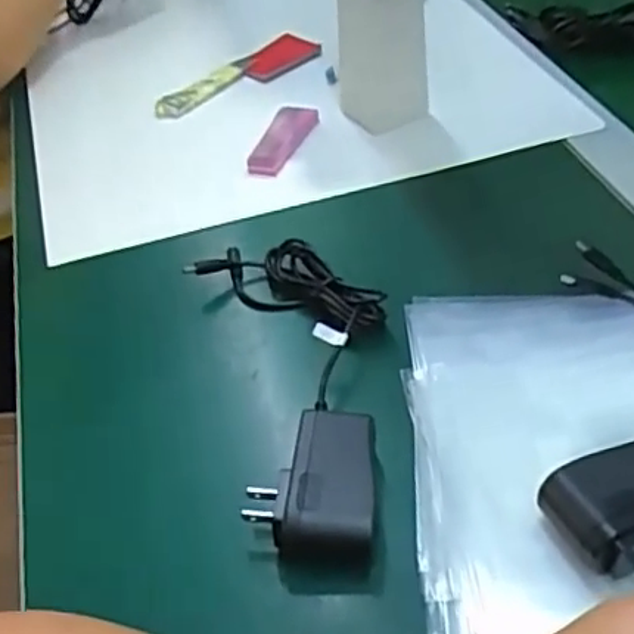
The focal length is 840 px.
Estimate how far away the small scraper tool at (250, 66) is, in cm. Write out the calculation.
Edge pixels: (157, 118), (312, 41)
Physical span across the view ~ 14.9 cm
Span in pixels = sqrt((312 - 157)**2 + (118 - 41)**2) = 173 px
Depth = focal length * physical span / span in pixels = 840 * 14.9 / 173 = 72.3 cm
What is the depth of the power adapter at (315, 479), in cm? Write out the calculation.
Edge pixels: (309, 409), (309, 562)
Physical span across the view ~ 7.2 cm
Span in pixels = 562 - 409 = 153 px
Depth = focal length * physical span / span in pixels = 840 * 7.2 / 153 = 39.5 cm
